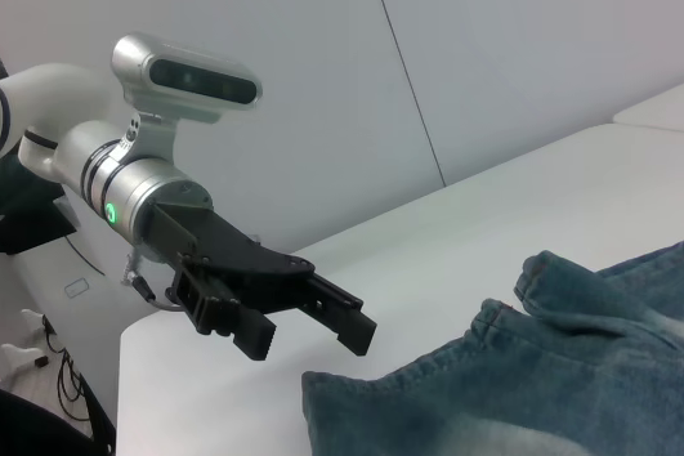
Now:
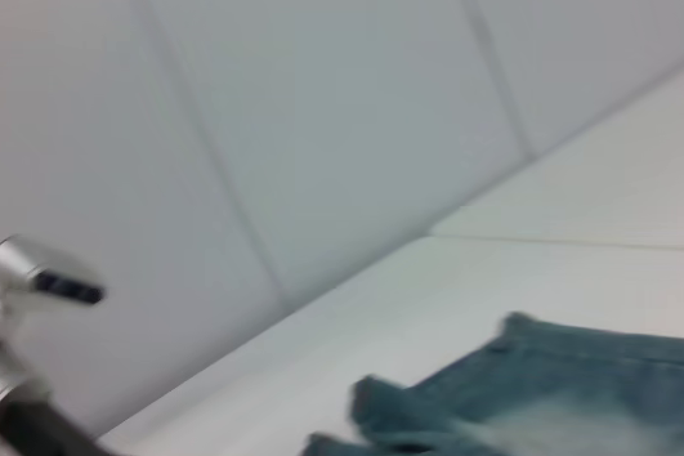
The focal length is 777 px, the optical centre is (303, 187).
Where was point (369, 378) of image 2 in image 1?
[543, 254]
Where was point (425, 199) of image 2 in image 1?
[614, 83]
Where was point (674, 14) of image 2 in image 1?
out of view
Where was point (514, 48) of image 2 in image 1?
out of view
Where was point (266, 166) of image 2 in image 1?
[442, 27]
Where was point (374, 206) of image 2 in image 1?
[554, 85]
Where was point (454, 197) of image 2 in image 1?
[647, 85]
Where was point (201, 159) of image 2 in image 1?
[374, 11]
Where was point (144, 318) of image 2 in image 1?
[298, 170]
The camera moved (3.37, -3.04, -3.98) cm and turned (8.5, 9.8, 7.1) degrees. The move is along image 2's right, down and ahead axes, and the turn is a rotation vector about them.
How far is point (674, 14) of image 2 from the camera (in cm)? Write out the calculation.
In image 1: out of view, so can't triangulate
Depth by eye ≈ 115.0 cm
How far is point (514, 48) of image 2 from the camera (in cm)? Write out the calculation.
In image 1: out of view, so can't triangulate
Depth by eye ≈ 105.6 cm
